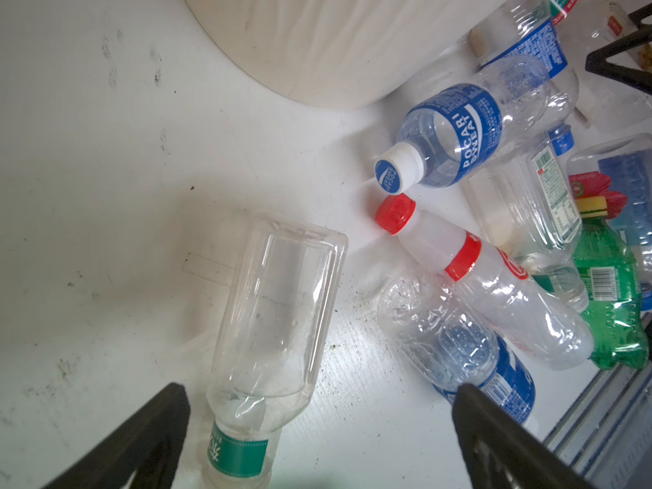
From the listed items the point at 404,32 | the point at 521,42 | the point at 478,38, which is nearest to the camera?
the point at 404,32

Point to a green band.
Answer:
[238, 452]

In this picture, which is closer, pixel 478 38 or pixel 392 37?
pixel 392 37

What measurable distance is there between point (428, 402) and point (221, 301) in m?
0.194

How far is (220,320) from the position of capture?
0.595 ft

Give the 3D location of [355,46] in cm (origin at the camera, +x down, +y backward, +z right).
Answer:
(-9.8, -14.5, 1.6)

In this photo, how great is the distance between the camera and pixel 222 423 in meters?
0.151

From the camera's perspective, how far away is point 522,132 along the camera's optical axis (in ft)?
0.723

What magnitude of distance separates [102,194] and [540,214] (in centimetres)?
31.3

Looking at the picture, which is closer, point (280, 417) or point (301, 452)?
point (280, 417)

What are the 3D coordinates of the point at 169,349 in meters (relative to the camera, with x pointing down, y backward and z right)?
(0.062, -0.169, -0.098)

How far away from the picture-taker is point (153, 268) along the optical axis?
0.549ft

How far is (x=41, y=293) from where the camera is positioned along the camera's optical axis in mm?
147

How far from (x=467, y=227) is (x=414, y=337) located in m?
0.137

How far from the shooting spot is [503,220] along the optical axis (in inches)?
10.53

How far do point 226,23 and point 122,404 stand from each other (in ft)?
0.723

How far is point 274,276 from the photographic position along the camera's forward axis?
14.4 cm

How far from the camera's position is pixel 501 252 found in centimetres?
21.5
